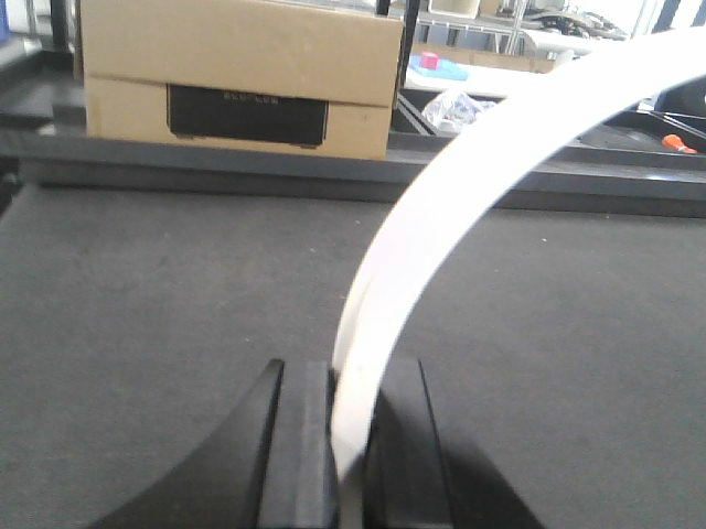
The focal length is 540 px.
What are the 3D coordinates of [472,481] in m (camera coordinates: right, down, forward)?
(0.019, 0.034, 0.077)

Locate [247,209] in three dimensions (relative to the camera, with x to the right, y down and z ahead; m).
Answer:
(-0.140, -0.049, 0.850)

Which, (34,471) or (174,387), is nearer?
(34,471)

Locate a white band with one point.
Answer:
(441, 198)

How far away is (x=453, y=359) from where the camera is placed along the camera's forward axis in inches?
23.45

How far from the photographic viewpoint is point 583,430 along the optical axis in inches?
20.61

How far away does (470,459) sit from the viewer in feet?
0.271

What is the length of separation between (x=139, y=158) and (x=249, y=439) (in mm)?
804

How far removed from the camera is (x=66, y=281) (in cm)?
62.4

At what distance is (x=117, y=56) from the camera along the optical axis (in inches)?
31.16

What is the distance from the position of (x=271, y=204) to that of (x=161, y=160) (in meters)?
0.180

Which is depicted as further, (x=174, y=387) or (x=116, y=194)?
(x=116, y=194)

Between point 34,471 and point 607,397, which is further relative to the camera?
point 607,397

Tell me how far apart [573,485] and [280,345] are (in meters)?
0.300

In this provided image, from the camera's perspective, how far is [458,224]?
0.296ft

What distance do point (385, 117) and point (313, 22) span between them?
19.2 cm

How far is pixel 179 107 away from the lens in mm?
835

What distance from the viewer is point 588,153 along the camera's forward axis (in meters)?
1.204
